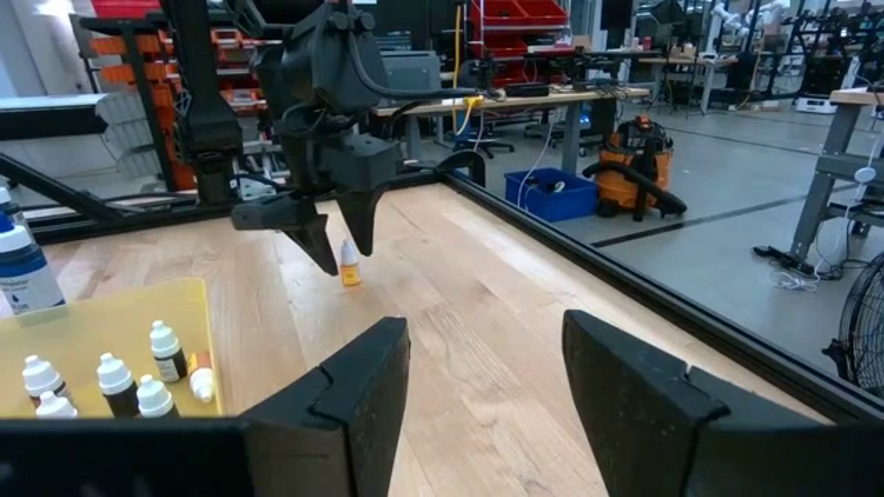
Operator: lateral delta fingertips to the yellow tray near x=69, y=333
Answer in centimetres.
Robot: About 27.7 cm to the left.
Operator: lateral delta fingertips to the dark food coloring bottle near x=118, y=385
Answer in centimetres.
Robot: About 22.3 cm to the left.
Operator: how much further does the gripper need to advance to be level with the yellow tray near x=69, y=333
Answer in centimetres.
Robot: Approx. 17.8 cm.
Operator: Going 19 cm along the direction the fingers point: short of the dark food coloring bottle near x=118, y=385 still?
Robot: nope
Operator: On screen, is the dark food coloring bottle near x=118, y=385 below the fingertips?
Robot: Yep.
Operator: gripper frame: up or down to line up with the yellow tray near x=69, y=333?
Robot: It's down.
